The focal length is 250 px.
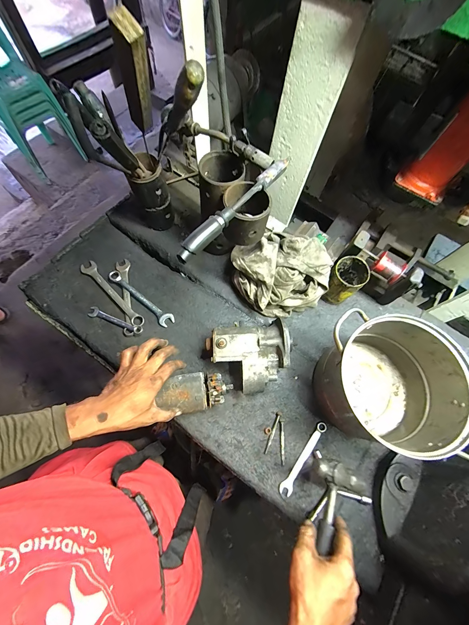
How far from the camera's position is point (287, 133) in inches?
25.32

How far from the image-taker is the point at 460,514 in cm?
38.2

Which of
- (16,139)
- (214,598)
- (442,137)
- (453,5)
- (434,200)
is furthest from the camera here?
(16,139)

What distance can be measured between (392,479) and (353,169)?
222.6 cm

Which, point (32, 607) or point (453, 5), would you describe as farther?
point (453, 5)

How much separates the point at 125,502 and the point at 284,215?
853mm

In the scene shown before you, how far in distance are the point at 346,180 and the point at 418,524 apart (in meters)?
2.179

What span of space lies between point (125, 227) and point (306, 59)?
1.826ft

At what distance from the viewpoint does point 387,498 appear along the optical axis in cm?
46.5

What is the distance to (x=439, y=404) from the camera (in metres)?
0.465

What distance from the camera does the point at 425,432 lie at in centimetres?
45.9

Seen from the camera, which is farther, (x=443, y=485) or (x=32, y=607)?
(x=443, y=485)

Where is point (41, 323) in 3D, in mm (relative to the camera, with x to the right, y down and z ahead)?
(-1112, 63, 1445)

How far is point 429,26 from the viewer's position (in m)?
0.371

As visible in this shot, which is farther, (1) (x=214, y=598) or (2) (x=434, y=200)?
(1) (x=214, y=598)

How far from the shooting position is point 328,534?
1.290 feet

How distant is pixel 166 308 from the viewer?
62.5 cm

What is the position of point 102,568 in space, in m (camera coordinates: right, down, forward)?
(-0.130, 0.252, 0.247)

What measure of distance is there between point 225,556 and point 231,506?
7.68 inches

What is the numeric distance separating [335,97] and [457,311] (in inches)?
25.95

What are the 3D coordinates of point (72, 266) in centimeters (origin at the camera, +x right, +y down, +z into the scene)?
(-41.5, -11.8, 64.1)

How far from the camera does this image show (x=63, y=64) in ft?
6.143

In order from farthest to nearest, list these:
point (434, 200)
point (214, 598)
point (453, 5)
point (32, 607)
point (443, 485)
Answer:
point (214, 598), point (434, 200), point (443, 485), point (453, 5), point (32, 607)
